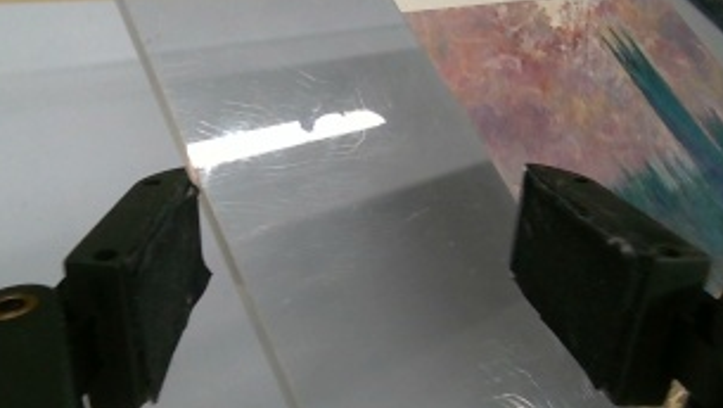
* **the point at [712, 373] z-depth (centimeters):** 6.6
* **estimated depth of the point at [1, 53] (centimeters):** 18.3
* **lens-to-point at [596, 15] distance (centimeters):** 17.3
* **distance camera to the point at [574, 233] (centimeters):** 8.4
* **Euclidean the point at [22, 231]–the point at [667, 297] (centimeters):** 16.7
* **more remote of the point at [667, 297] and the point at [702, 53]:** point at [702, 53]
